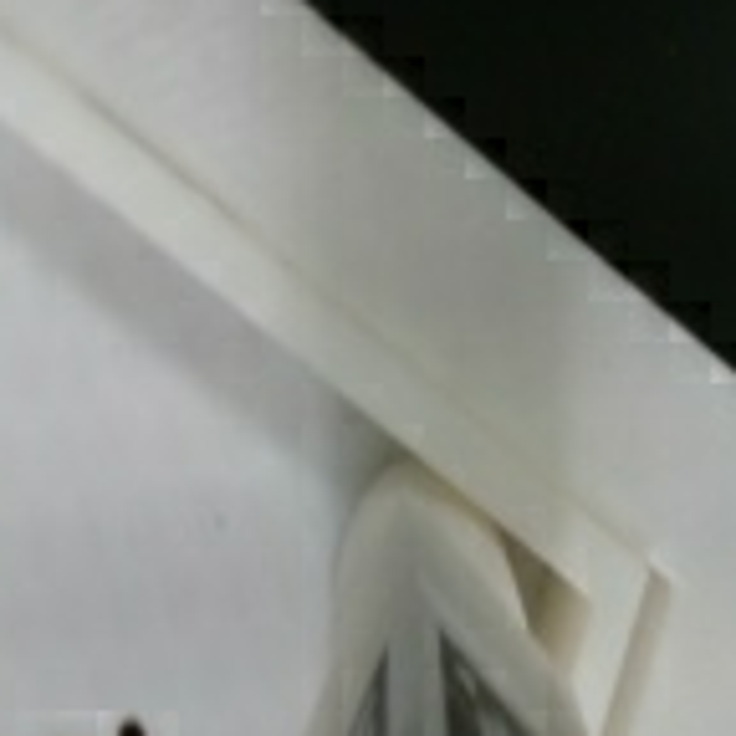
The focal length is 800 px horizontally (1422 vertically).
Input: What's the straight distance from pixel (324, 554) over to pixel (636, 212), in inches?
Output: Estimated: 2.6 in.
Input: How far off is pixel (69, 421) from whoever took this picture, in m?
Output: Maybe 0.148 m.
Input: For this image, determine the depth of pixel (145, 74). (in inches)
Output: Its depth is about 4.5 in.
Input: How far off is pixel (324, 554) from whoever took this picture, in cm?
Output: The depth is 14.8 cm.
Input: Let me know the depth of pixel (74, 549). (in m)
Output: Pixel (74, 549) sits about 0.150 m away.
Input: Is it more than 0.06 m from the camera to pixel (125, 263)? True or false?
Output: True
